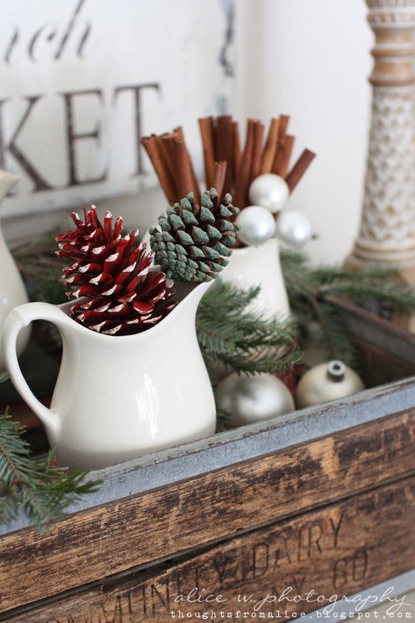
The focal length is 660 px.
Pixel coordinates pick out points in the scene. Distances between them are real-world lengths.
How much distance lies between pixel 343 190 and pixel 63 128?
0.42 m

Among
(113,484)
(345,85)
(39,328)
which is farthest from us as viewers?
(345,85)

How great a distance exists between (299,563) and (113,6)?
0.58 m

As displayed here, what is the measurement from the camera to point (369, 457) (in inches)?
18.5

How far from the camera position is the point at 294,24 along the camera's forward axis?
2.82 feet

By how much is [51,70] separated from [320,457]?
0.49m

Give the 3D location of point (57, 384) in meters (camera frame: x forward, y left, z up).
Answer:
(0.42, 0.09, -0.05)

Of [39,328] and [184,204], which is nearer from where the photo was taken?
[184,204]

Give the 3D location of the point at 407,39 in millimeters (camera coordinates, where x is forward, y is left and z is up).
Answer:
(689, -208, 283)

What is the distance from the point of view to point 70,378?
15.8 inches

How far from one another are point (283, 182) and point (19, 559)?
1.14 ft

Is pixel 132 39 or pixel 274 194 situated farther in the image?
pixel 132 39

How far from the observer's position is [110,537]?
0.38 meters

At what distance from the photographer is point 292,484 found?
17.4 inches

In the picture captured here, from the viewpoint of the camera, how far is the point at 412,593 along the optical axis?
1.70 ft

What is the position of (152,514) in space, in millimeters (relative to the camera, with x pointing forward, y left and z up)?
(393, 33, -120)

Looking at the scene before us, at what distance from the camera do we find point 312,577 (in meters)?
0.48

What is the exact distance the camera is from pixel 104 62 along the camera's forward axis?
2.37 ft

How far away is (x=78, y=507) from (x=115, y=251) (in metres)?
0.15

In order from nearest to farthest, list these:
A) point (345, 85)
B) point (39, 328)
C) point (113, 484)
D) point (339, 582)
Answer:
point (113, 484)
point (339, 582)
point (39, 328)
point (345, 85)

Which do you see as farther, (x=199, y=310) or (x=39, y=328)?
(x=39, y=328)

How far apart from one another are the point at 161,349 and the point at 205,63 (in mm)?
497

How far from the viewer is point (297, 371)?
2.04ft
